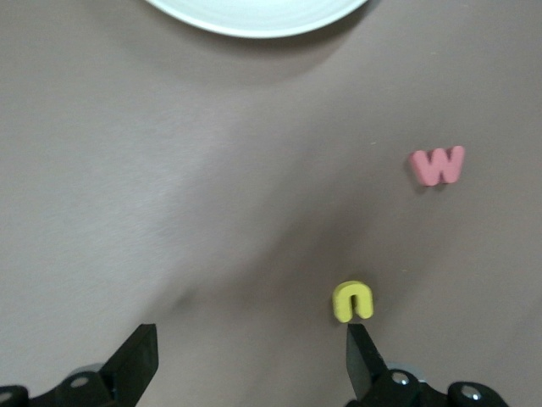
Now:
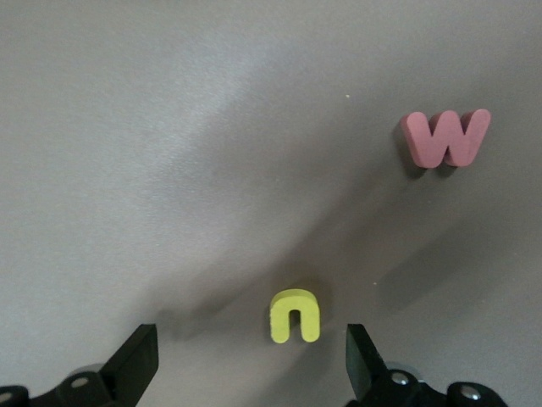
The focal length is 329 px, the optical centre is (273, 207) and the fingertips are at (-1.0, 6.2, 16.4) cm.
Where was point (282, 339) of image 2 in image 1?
[346, 318]
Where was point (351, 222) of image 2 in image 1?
[384, 227]
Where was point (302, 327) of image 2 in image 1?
[360, 308]
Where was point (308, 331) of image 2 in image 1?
[364, 310]
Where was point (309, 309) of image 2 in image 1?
[363, 293]
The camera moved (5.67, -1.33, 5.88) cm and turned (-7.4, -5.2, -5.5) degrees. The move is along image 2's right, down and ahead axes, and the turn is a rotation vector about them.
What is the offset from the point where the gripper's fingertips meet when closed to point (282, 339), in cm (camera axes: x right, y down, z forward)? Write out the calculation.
Same point in image 1: (346, 318)
Lens distortion: small
Corrected for the turn = (346, 318) rotated by (7.4, 5.2, 5.5) degrees = (366, 282)
Disparity in x = 366 - 282 = 84 px
Pixels from centre = 366 - 273 = 93 px
Depth = (focal length · move right - pixels from centre · move ahead) / disparity = (329 · 5.67 - 93 · 5.88) / 84 = (1865.43 - 546.84) / 84 = 1318.59 / 84 = 15.7 cm
Right of the camera = (x - centre x) · depth / focal length = (282 - 273) · 15.7 / 329 = 0.4 cm
Down from the camera = (y - centre y) · depth / focal length = (339 - 207) · 15.7 / 329 = 6.3 cm
Offset = (right, down, depth) - fingertips = (0.4, 6.3, 15.7) - (-1.0, 6.2, 16.4) = (1.4, 0.1, -0.7) cm
Between the fingers? yes
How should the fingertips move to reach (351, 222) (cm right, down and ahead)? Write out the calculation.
Same point in image 1: (384, 227)
Lens distortion: small
Corrected for the turn = (384, 227) rotated by (7.4, 5.2, 5.5) degrees = (418, 197)
Disparity in x = 418 - 351 = 67 px
Pixels from centre = 418 - 273 = 145 px
Depth = (focal length · move right - pixels from centre · move ahead) / disparity = (329 · 5.67 - 145 · 5.88) / 67 = (1865.43 - 852.6) / 67 = 1012.83 / 67 = 15.1 cm
Right of the camera = (x - centre x) · depth / focal length = (351 - 273) · 15.1 / 329 = 3.6 cm
Down from the camera = (y - centre y) · depth / focal length = (222 - 207) · 15.1 / 329 = 0.7 cm
Offset = (right, down, depth) - fingertips = (3.6, 0.7, 15.1) - (-1.0, 6.2, 16.4) = (4.6, -5.5, -1.3) cm
Between the fingers? no
